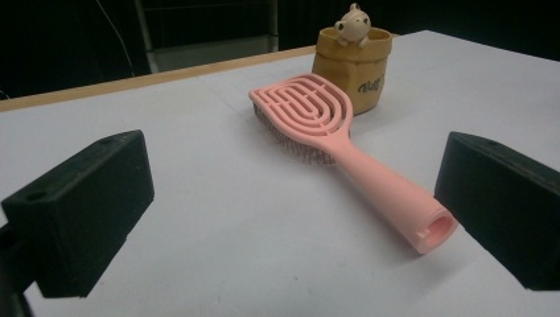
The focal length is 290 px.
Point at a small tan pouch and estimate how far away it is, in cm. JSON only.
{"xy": [354, 65], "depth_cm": 27.3}
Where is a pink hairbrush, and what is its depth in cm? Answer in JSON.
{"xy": [344, 149], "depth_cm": 21.2}
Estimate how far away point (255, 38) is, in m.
1.802
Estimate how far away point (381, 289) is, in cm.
15.2
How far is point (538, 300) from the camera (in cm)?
14.9
